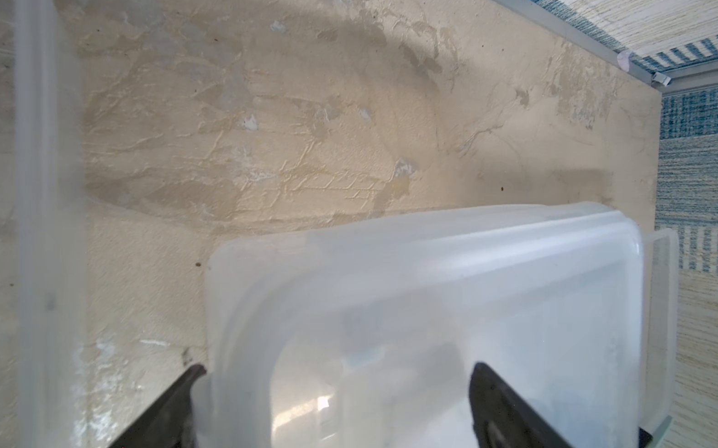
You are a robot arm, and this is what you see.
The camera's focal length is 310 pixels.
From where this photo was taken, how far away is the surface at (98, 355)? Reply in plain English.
In this image, the depth of the surface at (98, 355) is roughly 129 millimeters.
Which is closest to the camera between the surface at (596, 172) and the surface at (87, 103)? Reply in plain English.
Between the surface at (87, 103) and the surface at (596, 172), the nearer to the camera turns out to be the surface at (87, 103).
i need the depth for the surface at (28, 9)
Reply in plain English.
The surface at (28, 9) appears at a camera distance of 107 millimeters.
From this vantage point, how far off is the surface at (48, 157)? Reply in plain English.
The surface at (48, 157) has a depth from the camera of 114 millimeters.
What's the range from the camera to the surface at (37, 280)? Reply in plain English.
The camera is separated from the surface at (37, 280) by 117 millimeters.
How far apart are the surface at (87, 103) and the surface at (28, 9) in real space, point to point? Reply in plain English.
The estimated distance from the surface at (28, 9) to the surface at (87, 103) is 37 millimeters.
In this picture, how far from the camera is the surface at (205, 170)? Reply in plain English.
In this image, the depth of the surface at (205, 170) is roughly 147 millimeters.
